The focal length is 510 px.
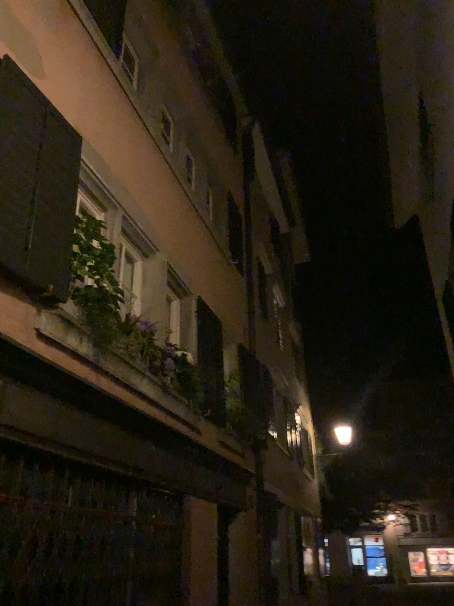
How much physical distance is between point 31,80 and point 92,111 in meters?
0.91

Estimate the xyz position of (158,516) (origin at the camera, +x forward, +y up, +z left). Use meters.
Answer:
(4.21, -1.82, 0.56)

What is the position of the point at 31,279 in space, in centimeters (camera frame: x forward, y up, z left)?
(286, 10, 110)

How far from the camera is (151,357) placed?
4219 mm

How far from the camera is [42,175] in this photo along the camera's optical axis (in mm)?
3127

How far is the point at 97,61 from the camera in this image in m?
4.59

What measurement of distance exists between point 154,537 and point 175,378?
1.30 metres

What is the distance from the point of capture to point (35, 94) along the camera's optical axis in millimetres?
3256

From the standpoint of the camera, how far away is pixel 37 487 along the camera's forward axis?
9.72ft

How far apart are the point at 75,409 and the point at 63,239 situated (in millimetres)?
1068

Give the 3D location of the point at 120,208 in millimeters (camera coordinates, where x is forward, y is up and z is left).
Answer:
(4543, 793, 947)

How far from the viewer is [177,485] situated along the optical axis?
4.55 m

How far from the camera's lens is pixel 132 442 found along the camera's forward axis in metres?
3.78

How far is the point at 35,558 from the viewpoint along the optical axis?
107 inches

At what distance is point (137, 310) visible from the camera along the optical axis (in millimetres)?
4996
